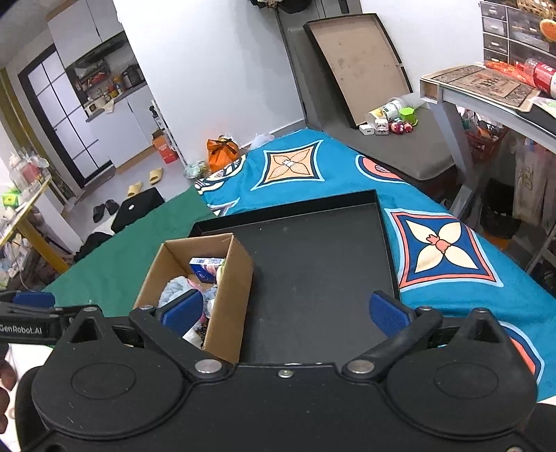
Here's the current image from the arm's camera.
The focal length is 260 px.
### Which is the closer of the two, the black tray located at <313, 278> or point <202, 195>?
black tray located at <313, 278>

### Tell me which of point <66, 215> and the blue patterned blanket located at <445, 250> is more distant from the lens.
point <66, 215>

### i need the depth for point <325, 49>
Use millimeters. Number only.
720

